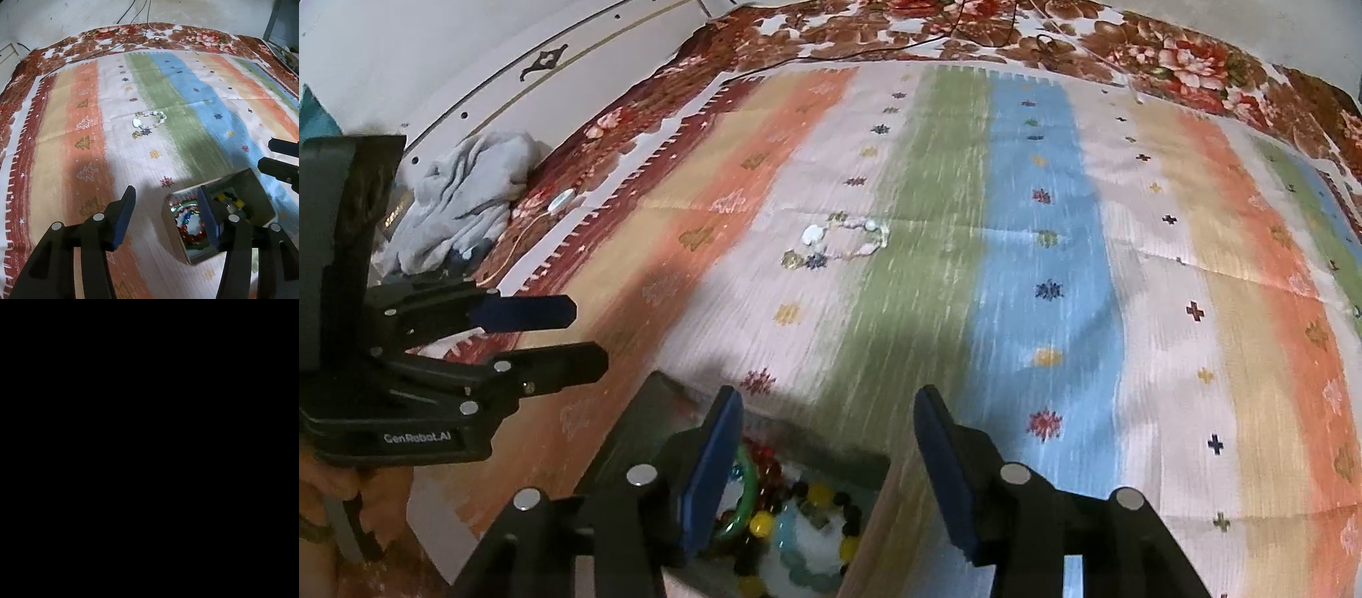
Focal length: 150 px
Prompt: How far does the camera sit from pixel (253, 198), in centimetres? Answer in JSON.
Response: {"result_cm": 18.2}

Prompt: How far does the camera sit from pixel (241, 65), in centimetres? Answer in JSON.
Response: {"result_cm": 61.9}

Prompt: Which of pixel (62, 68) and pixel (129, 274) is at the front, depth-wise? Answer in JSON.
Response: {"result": "pixel (129, 274)"}

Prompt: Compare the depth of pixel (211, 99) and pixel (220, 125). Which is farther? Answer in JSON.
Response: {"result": "pixel (211, 99)"}

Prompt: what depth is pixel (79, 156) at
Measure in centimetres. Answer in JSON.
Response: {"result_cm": 27.3}

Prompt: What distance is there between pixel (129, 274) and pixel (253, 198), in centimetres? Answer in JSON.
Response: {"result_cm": 22.2}

